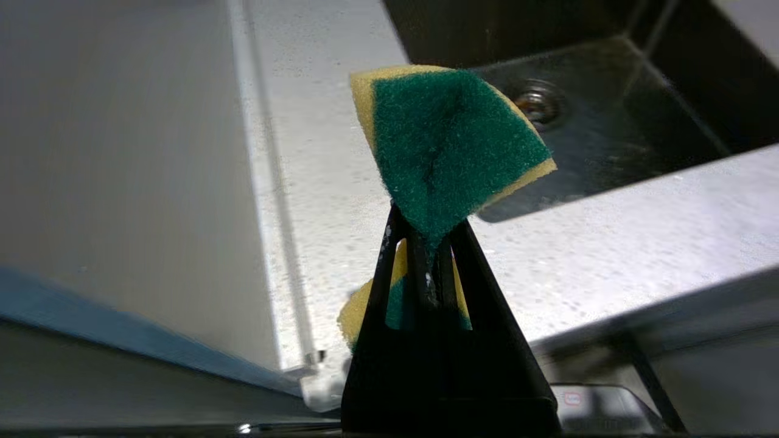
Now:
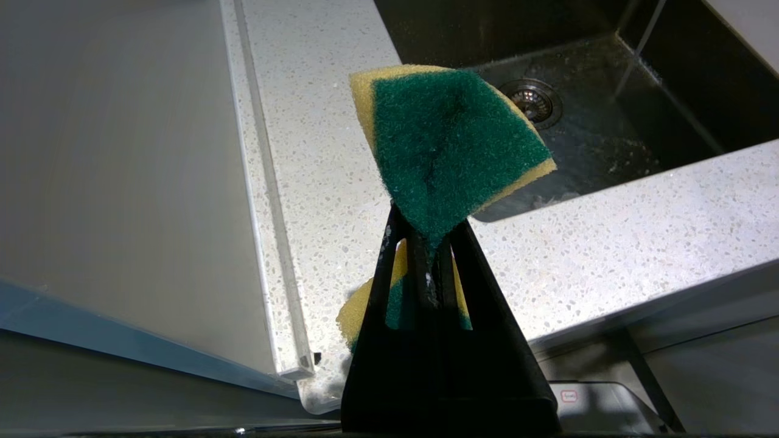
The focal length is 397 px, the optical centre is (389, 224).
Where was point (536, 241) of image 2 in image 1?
[541, 242]
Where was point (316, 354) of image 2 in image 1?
[321, 352]
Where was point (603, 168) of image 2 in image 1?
[610, 170]
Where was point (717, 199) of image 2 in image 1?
[724, 202]
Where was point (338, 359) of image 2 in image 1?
[341, 357]
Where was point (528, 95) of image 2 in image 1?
[534, 96]
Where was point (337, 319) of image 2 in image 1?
[338, 319]
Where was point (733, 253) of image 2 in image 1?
[740, 257]
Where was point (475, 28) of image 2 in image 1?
[482, 28]
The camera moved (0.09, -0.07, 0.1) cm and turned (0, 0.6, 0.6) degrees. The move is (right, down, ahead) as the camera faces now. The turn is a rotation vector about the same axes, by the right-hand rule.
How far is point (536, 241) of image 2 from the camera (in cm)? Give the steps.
In image 1: (541, 242)
Lens distortion: small
Without the rotation = (541, 242) rotated by (0, -0.6, -0.6) degrees = (536, 240)
Disparity in y = 240 - 241 = -1 px, too small to triangulate
Depth ≈ 31.8 cm
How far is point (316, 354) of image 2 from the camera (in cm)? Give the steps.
In image 1: (321, 352)
Lens distortion: small
Without the rotation = (321, 352) rotated by (0, -0.6, -0.6) degrees = (318, 353)
Disparity in x = 318 - 316 = 2 px, too small to triangulate
Depth ≈ 28.6 cm
